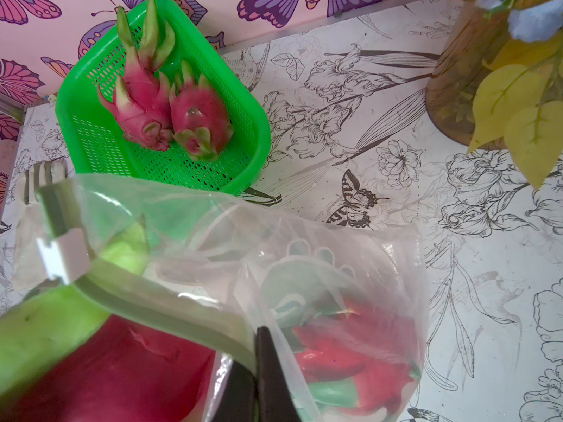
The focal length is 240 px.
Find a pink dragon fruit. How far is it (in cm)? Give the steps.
Location: (201, 117)
Edges: (173, 128), (219, 96)
Apparent span = √((219 - 173)² + (128 - 96)²) = 56 px
Actual span ≈ 7.7 cm
Distance from the camera = focal length × actual span / apparent span = 240 × 7.7 / 56 = 33.0 cm
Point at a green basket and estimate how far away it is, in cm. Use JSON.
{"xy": [102, 153], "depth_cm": 42.0}
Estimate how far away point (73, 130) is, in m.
0.397
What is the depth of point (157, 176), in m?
0.436
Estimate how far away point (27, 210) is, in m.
0.506
